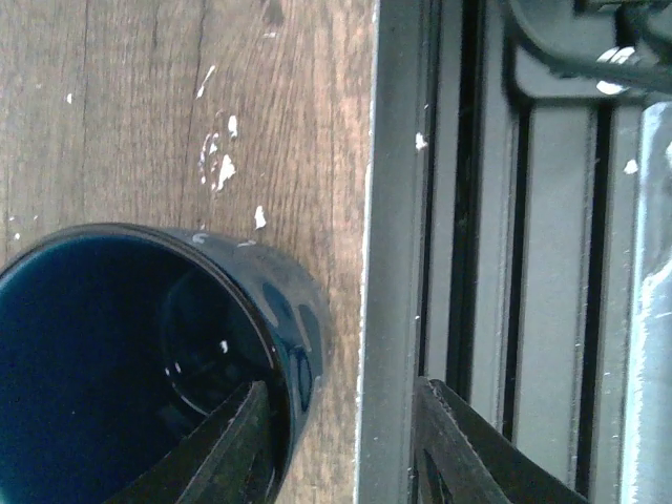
Give the depth of the surface at (347,457) relative to the camera.
[A] 35.9cm
[B] 17.5cm
-> B
Need depth of the surface at (594,55) from the camera.
[A] 14.6cm
[B] 6.3cm
[C] 9.6cm
[D] 22.3cm
-> A
Which object lies further away from the lens, the surface at (305,397) or the surface at (371,108)?
[A] the surface at (305,397)
[B] the surface at (371,108)
-> B
Please estimate how far the surface at (401,447) lies from the surface at (347,457).
[A] 2.4cm
[B] 3.6cm
-> A
Camera-to-surface at (407,36) range?
[A] 36.5cm
[B] 16.8cm
-> B
Depth estimate for the surface at (401,447), please.
[A] 17.2cm
[B] 9.9cm
-> A
